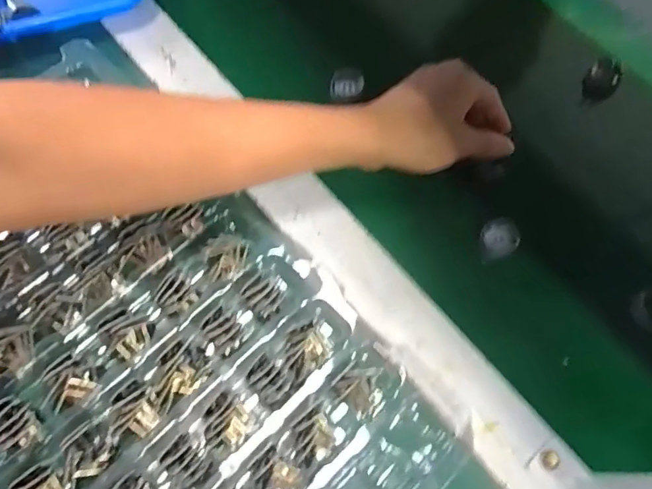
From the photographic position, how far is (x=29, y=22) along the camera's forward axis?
416mm

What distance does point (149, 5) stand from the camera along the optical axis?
467 millimetres

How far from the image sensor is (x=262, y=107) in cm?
31.9

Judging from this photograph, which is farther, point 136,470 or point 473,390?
point 473,390

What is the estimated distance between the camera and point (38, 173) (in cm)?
26.6

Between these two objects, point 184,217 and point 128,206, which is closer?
point 128,206

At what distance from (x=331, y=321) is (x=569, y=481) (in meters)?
0.180

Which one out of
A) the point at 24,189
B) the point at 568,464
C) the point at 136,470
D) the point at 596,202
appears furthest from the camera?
the point at 596,202

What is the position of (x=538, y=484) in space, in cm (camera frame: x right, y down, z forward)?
(13.4, 15.1, 32.9)

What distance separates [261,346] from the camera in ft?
1.077

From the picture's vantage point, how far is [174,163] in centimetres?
30.4

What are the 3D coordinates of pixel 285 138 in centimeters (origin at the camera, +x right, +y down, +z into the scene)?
(-2.6, -6.6, 32.4)

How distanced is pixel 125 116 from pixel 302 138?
10.4cm

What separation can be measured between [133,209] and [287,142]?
0.336 feet

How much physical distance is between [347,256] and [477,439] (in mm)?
150

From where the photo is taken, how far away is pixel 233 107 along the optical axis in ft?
1.033

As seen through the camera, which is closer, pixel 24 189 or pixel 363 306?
pixel 24 189

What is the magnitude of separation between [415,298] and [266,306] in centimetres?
10.8

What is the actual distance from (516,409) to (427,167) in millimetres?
177

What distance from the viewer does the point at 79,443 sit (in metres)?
0.306

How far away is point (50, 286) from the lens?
331 millimetres

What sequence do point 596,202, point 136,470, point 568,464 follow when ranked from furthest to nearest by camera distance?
point 596,202 → point 568,464 → point 136,470

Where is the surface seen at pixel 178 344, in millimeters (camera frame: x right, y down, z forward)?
(-93, 63, 327)
